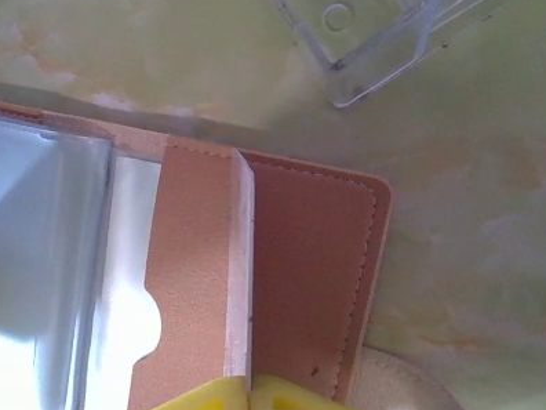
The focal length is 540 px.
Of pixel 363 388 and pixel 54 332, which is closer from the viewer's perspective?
pixel 363 388

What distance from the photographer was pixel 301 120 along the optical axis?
5.33 inches

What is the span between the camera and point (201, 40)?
5.64 inches

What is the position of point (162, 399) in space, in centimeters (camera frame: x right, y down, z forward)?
(-3.1, 5.4, 14.7)

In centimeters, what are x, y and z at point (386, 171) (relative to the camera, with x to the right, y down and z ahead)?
(2.7, -0.8, 12.9)

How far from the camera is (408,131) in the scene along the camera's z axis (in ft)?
0.417

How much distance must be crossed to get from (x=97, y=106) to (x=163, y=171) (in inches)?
1.25

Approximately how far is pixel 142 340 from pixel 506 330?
0.092 meters

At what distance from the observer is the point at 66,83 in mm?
158

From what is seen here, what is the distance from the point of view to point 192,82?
14.5 centimetres

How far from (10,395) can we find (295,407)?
0.124 metres

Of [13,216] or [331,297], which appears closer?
[331,297]

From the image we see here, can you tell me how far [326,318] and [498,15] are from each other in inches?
3.13

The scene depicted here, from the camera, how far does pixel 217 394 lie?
83 millimetres

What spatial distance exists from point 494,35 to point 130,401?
0.133 meters

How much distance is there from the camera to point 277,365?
13.7 centimetres

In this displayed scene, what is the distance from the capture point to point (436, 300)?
127mm

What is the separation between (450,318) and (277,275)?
0.041 meters

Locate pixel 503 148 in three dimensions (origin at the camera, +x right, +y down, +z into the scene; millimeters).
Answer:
(51, -12, 121)

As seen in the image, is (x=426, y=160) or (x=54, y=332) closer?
(x=426, y=160)

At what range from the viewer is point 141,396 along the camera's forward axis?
0.491ft
